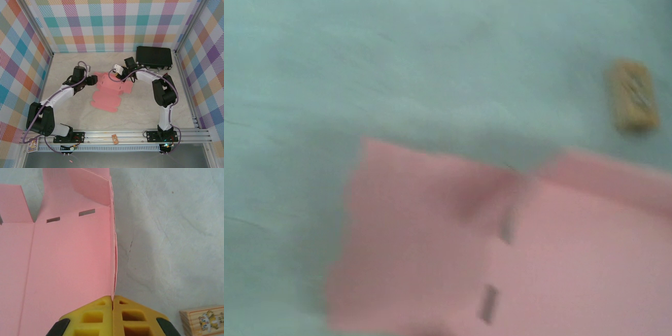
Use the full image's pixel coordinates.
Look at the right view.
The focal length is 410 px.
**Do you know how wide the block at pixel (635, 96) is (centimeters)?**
Just about 3.6cm.

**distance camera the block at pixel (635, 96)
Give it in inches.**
Around 12.6in.

